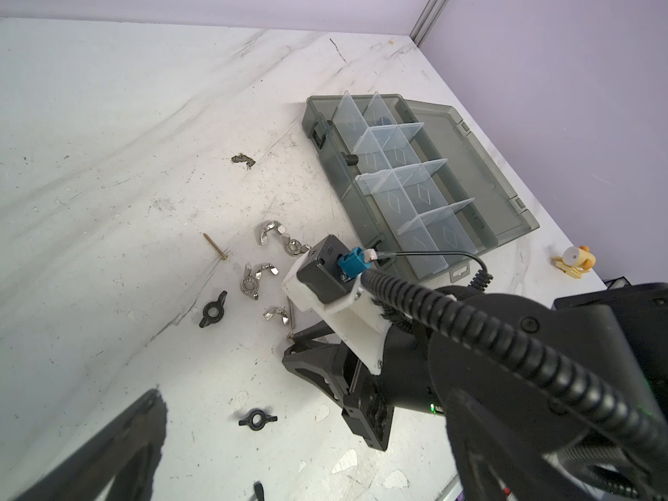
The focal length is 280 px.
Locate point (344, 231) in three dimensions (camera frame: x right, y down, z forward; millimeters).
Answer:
(13, -25, 401)

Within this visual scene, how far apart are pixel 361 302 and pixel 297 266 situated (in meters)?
0.05

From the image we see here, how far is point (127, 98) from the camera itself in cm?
34.7

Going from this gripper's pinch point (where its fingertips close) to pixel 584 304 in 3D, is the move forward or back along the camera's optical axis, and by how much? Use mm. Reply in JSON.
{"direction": "forward", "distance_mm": 29}

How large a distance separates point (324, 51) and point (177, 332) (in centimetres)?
56.3

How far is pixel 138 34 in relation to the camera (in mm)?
398

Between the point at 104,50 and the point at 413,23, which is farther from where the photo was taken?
the point at 413,23

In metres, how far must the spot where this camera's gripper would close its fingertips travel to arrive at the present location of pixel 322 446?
0.23

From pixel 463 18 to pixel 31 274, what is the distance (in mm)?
915

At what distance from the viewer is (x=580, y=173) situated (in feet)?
2.08

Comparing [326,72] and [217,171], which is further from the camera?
[326,72]

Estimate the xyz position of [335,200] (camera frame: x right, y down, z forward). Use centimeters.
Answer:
(0.0, -7.0, 41.8)

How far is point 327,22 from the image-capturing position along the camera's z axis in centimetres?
61.3

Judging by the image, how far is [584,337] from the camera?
115 millimetres

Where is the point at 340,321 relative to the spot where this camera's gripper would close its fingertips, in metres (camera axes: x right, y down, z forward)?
(0.013, -0.003, 0.105)

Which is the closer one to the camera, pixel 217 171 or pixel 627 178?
pixel 217 171

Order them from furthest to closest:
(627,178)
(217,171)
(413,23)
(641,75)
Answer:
(413,23), (627,178), (641,75), (217,171)

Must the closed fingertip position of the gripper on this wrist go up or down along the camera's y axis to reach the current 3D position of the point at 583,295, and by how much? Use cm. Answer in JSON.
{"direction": "up", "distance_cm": 3.2}

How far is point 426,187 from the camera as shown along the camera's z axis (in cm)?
43.9

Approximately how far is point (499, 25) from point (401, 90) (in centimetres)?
25.9

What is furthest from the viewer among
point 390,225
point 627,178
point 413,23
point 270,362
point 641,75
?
point 413,23

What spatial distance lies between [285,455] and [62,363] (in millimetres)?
209

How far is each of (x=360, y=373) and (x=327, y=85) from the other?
1.622ft

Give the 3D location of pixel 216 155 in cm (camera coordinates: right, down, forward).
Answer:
(-15.9, -11.9, 36.6)

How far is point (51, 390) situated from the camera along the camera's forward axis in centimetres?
21.2

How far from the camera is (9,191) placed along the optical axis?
25.3 cm

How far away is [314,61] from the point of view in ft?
1.78
